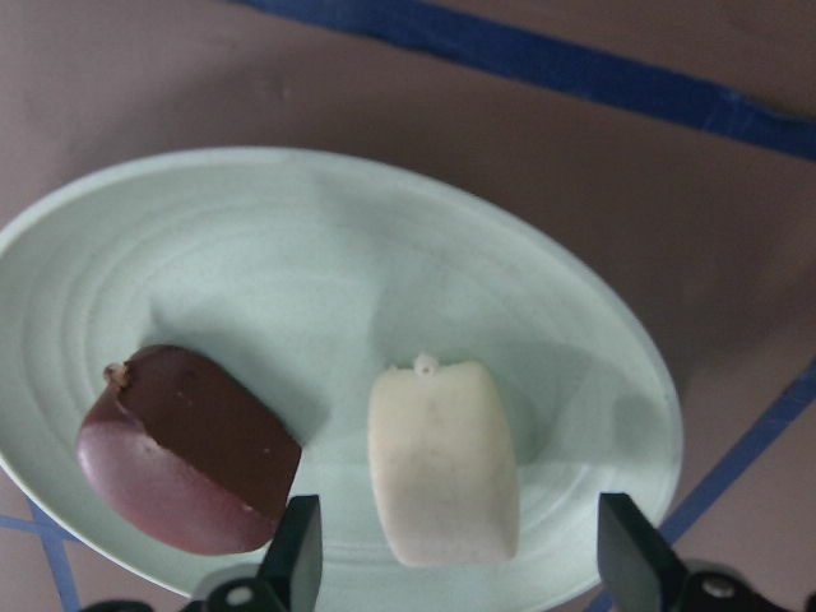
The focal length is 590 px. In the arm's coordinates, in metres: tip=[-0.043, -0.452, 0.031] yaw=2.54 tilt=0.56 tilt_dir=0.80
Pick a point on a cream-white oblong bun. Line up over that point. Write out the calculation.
Cream-white oblong bun: at (440, 443)
Where the gripper would land: (457, 519)
Offset right in the picture ≈ -0.005 m
Offset up in the picture ≈ 0.027 m
Picture right, in the arm's axes = (cos(yaw), sin(yaw)) = (cos(2.54), sin(2.54)) = (-0.824, 0.566)
Picture up, in the arm's axes = (-sin(yaw), cos(yaw)) = (-0.566, -0.824)
Move = offset right · picture right + offset up · picture up = -0.005 · (-0.824, 0.566) + 0.027 · (-0.566, -0.824) = (-0.011, -0.025) m
New position = tip + move = (-0.043, -0.452) + (-0.011, -0.025) = (-0.054, -0.477) m
Distance to move = √((-0.011)² + (-0.025)²) = 0.027 m
Lined up before the move (within 0.02 m)? 0.027 ≥ 0.02, so no
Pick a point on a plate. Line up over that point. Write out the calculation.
Plate: at (310, 268)
Where the gripper would land: (457, 519)
Offset right in the picture ≈ -0.041 m
Offset up in the picture ≈ 0.059 m
Picture right, in the arm's axes = (cos(yaw), sin(yaw)) = (cos(2.54), sin(2.54)) = (-0.824, 0.566)
Picture up, in the arm's axes = (-sin(yaw), cos(yaw)) = (-0.566, -0.824)
Move = offset right · picture right + offset up · picture up = -0.041 · (-0.824, 0.566) + 0.059 · (-0.566, -0.824) = (0.000, -0.072) m
New position = tip + move = (-0.043, -0.452) + (0.000, -0.072) = (-0.043, -0.524) m
Distance to move = √(0.000² + (-0.072)²) = 0.072 m
Lined up before the move (within 0.02 m)? 0.072 ≥ 0.02, so no
